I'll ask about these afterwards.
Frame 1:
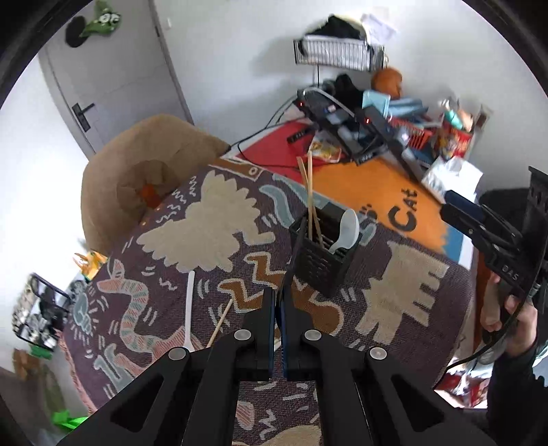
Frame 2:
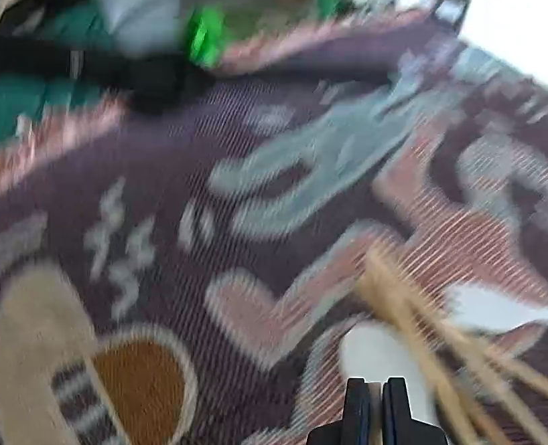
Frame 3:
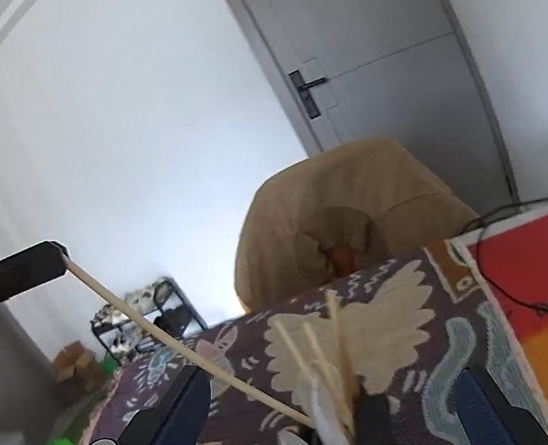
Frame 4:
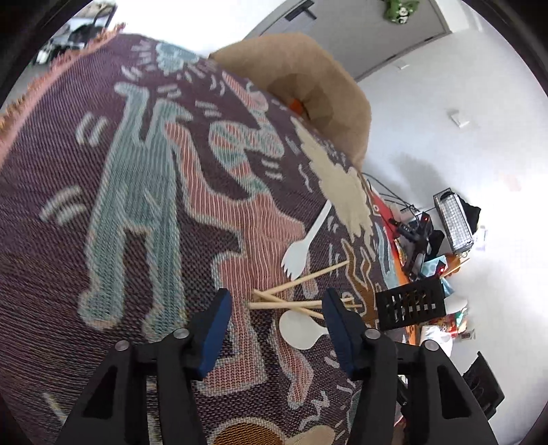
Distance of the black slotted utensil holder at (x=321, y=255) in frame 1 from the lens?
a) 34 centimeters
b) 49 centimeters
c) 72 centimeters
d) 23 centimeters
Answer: d
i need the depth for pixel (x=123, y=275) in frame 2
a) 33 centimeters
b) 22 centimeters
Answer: b
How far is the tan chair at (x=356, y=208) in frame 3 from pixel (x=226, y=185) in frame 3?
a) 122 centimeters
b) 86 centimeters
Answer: a
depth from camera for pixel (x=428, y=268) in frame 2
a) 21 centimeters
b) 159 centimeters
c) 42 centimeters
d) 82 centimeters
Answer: a
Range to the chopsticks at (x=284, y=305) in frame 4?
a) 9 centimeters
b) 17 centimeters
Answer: b
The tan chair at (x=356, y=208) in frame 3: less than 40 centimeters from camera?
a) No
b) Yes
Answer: a
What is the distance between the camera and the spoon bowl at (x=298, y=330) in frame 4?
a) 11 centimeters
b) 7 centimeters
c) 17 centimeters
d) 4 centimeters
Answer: c
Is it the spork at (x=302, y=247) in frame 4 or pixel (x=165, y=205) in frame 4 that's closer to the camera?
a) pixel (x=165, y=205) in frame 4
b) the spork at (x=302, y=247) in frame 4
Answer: a
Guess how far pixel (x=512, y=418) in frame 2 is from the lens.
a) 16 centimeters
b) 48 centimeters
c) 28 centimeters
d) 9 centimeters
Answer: a
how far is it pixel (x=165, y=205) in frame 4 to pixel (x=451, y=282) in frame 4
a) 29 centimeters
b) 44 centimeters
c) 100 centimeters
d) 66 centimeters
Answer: c
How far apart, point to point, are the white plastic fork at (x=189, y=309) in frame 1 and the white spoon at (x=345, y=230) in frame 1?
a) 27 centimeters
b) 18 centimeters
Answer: a
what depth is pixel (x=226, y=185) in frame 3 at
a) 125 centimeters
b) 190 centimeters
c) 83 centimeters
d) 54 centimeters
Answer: b
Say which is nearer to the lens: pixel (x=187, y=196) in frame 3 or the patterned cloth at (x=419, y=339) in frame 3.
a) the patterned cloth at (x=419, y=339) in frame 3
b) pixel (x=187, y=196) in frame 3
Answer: a
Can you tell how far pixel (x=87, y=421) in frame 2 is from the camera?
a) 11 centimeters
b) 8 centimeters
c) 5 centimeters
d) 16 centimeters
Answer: d
